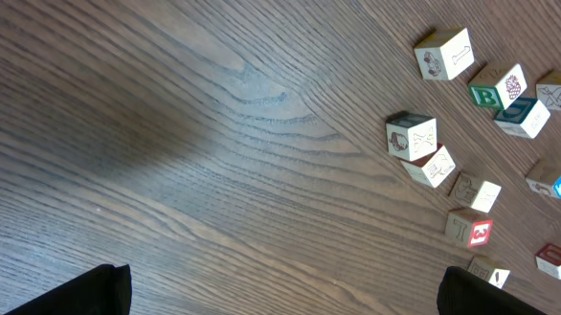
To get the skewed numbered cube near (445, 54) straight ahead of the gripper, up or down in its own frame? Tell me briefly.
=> You'd move up.
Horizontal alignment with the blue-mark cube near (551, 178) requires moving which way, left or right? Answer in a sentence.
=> Measured against the claw, the blue-mark cube near (551, 178) lies right.
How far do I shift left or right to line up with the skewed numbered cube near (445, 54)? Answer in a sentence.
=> The lateral shift required before the jaws line up with the skewed numbered cube near (445, 54) is 138 mm right.
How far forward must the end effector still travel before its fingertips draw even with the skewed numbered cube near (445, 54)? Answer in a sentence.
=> Projected onto the approach axis, the distance from the fingertips to the skewed numbered cube near (445, 54) comes to 192 mm.
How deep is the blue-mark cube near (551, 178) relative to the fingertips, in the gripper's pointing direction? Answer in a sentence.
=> Looking down the gripper's axis, the fingertips are behind the blue-mark cube near (551, 178) by 251 mm.
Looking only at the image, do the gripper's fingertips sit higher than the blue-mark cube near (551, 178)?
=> No.
